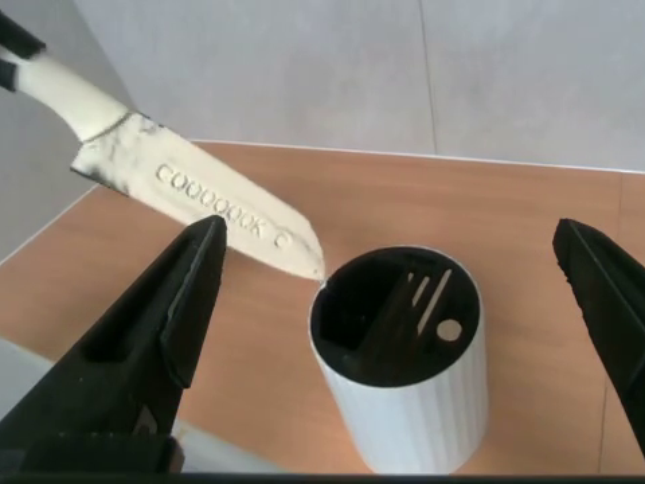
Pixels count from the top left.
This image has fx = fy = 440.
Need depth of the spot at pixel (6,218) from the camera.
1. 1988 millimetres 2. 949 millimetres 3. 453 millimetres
2

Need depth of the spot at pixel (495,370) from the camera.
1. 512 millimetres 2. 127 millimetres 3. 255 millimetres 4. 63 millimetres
1

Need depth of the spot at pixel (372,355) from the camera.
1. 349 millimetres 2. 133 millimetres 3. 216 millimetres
1

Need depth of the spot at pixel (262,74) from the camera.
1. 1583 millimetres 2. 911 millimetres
2

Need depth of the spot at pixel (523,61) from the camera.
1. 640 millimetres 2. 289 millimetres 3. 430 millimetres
1

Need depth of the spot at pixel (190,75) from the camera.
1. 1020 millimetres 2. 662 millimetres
1

